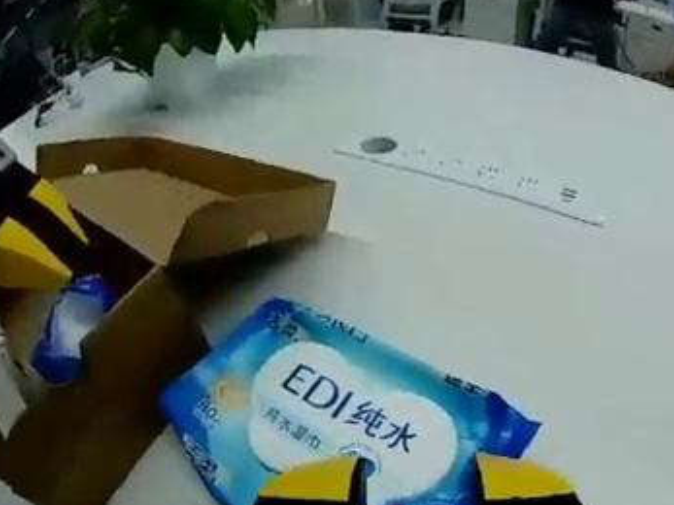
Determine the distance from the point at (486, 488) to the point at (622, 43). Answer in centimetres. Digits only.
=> 290.3
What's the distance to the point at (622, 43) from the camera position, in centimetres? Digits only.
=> 191.0
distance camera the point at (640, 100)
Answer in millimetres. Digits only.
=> 532
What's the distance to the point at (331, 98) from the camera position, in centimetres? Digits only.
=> 59.2
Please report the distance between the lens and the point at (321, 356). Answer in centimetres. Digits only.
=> 21.5
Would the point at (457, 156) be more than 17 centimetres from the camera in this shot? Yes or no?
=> Yes
